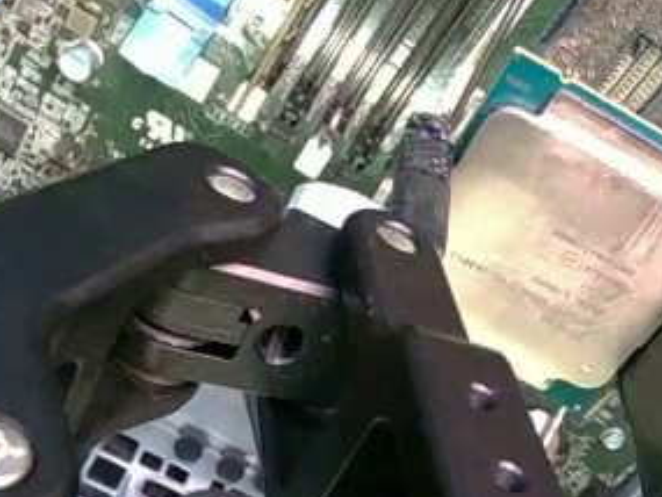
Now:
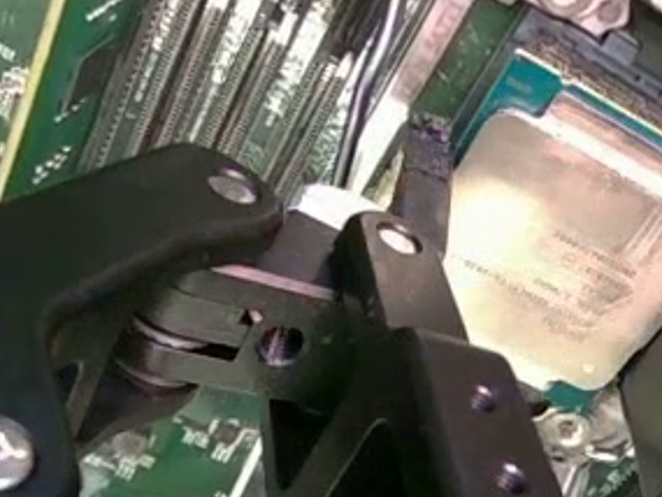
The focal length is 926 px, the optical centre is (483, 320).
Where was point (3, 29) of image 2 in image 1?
out of view
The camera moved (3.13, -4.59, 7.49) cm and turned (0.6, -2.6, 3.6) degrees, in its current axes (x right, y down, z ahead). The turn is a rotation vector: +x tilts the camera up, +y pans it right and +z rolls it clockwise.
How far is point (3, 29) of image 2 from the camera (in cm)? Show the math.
Same point in image 1: out of view, so can't triangulate
Estimated depth ≈ 14.5 cm
